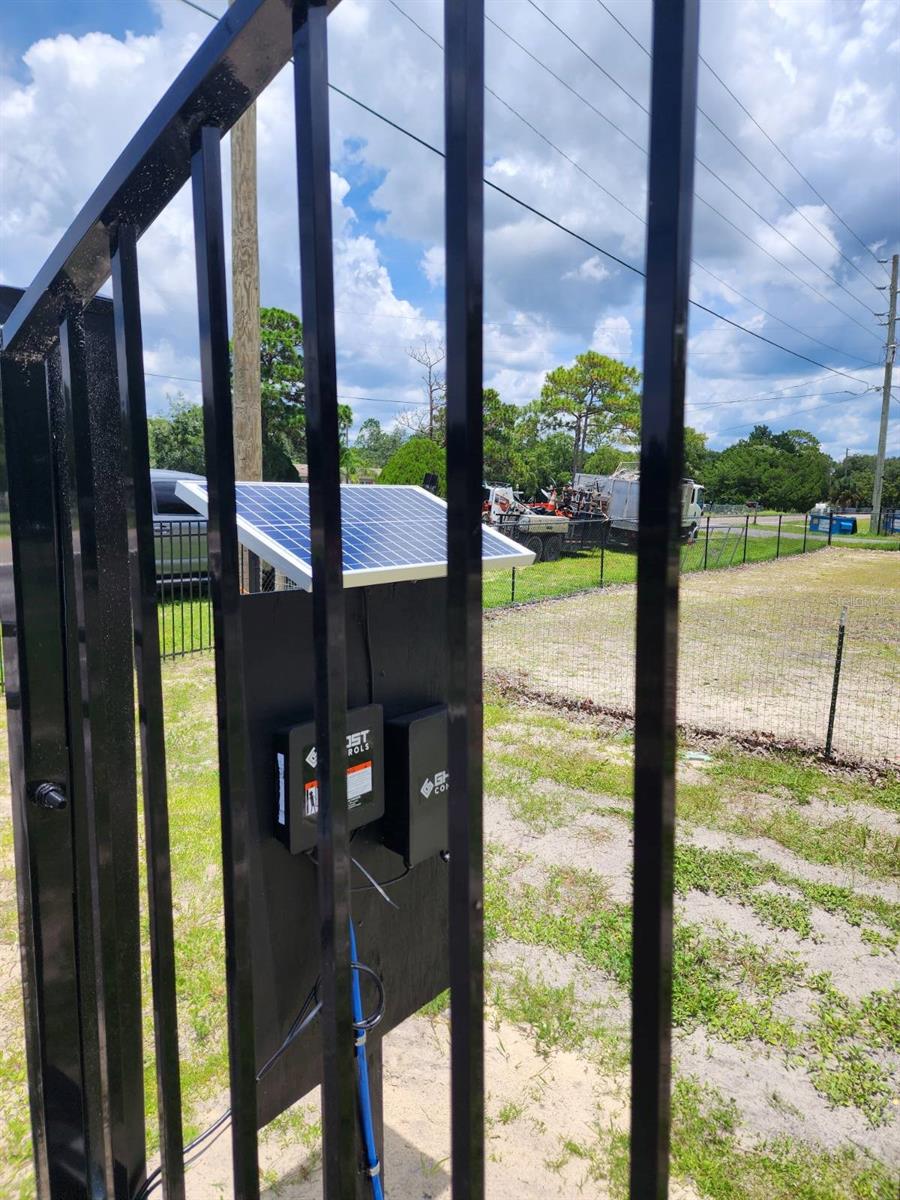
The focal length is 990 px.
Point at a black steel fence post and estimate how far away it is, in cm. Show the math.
Location: (148, 708)
Edges: (126, 226), (176, 1198)
Size in pixels = √((176 − 126)² + (1198 − 226)²) = 973 px
Physical size ≈ 123.7 cm
Distance from the camera = focal length × physical size / size in pixels = 990 × 123.7 / 973 = 125.9 cm
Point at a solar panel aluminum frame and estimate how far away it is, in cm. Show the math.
Location: (352, 576)
Edges: (175, 493), (528, 565)
Size in pixels = √((528 − 175)² + (565 − 493)²) = 360 px
Physical size ≈ 66.9 cm
Distance from the camera = focal length × physical size / size in pixels = 990 × 66.9 / 360 = 184.0 cm
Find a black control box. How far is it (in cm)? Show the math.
Location: (416, 785)
Edges: (414, 865), (420, 709)
Size in pixels = √((420 − 414)² + (865 − 709)²) = 156 px
Physical size ≈ 30.2 cm
Distance from the camera = focal length × physical size / size in pixels = 990 × 30.2 / 156 = 191.7 cm
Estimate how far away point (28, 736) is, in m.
1.534
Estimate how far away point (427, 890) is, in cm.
216.4
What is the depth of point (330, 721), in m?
1.037
